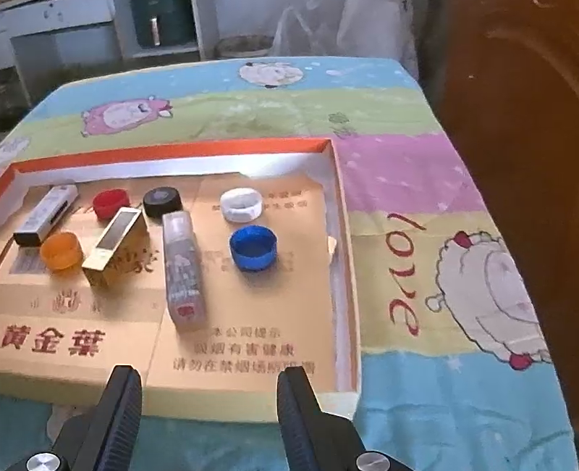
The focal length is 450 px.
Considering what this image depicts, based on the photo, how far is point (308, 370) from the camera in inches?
9.19

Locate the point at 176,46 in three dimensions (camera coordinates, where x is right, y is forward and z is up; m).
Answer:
(-0.430, 1.661, 0.775)

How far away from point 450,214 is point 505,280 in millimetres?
77

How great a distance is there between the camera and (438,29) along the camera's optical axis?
1428 mm

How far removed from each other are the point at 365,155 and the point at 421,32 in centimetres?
131.0

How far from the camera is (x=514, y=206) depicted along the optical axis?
2.481 ft

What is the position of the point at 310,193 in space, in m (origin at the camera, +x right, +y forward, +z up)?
(0.017, 0.348, 0.033)

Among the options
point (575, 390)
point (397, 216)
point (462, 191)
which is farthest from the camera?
point (575, 390)

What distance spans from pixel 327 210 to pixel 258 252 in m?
0.067

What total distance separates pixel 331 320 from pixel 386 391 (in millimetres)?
55

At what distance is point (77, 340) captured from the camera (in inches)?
9.73

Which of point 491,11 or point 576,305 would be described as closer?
point 576,305

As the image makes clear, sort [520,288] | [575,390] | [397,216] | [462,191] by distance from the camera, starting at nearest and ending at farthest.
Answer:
[520,288] < [397,216] < [462,191] < [575,390]

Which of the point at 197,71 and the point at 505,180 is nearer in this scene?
the point at 197,71

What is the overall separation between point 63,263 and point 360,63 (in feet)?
1.643

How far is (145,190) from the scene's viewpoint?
1.193ft

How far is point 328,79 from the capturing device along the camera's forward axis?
0.559 meters

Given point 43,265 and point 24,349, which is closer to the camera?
point 24,349

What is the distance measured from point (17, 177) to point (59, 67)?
6.121ft

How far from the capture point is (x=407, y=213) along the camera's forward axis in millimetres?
339

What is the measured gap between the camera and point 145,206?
0.332 metres

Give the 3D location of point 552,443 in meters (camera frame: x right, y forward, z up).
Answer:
(0.148, 0.192, -0.106)

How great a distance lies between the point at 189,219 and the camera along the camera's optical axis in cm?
29.5
